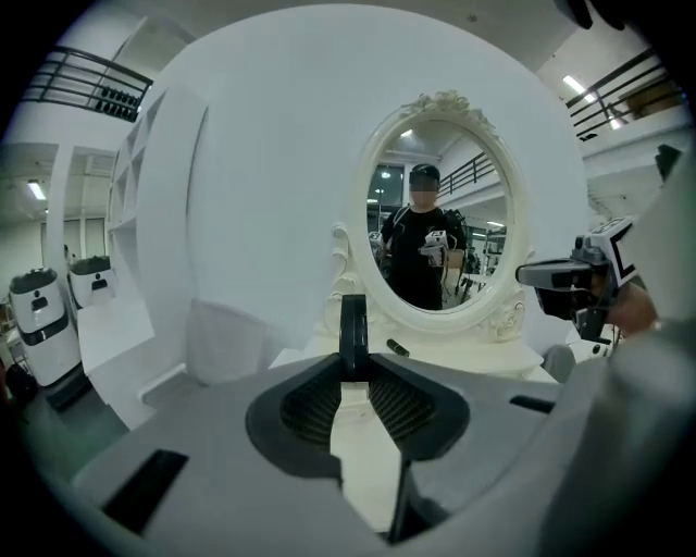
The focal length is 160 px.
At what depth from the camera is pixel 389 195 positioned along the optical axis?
408 millimetres

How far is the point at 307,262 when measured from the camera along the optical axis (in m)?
0.47

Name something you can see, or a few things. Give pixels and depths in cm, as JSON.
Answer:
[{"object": "compact", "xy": [352, 325], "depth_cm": 11.7}]

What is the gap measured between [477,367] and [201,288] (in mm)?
1067

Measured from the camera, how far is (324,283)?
465mm

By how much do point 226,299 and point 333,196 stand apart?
22.64 inches

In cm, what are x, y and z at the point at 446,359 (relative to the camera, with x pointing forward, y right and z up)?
(38.2, 26.3, -23.0)

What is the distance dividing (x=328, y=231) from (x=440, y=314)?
40.4 centimetres

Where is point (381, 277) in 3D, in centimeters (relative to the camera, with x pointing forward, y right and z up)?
(41.8, 8.0, -0.6)

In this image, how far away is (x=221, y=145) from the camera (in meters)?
0.47

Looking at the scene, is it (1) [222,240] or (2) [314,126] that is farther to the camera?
(1) [222,240]

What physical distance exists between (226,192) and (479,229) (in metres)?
0.88

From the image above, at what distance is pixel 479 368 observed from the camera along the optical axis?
0.34 m

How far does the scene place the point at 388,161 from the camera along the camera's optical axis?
0.39m

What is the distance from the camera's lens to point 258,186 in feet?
1.55

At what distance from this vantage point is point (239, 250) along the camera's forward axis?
52.6 cm
